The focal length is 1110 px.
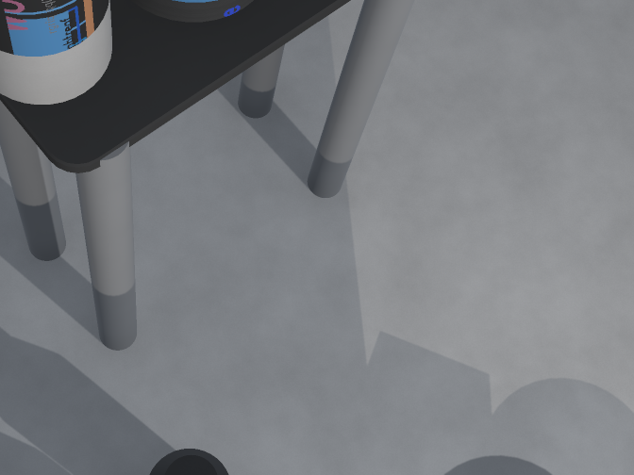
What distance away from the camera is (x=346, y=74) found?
652 mm

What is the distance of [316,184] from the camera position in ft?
2.58

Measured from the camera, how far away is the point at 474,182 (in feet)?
2.70

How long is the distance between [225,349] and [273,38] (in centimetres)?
30.3

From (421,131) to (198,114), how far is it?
0.17m

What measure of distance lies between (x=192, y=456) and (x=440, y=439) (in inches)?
7.98

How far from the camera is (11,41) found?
42.6 centimetres

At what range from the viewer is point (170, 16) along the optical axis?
1.599ft

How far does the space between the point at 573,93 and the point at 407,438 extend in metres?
0.31

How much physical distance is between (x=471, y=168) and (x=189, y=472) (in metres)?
0.34

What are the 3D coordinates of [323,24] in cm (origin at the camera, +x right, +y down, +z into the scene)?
(0.5, -16.3, 85.6)

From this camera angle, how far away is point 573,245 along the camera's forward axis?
81.6 cm

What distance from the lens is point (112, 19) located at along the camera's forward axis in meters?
0.49

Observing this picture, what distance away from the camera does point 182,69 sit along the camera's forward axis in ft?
1.60

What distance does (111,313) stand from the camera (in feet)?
2.18

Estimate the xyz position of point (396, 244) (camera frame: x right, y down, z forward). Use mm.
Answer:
(57, 5, 797)

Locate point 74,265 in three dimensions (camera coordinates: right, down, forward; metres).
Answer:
(-0.166, 0.019, 0.758)

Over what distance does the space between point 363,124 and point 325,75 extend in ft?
0.48
